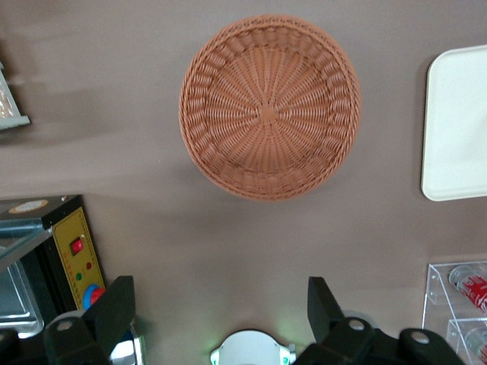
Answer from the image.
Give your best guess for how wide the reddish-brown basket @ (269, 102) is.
about 28.7 centimeters

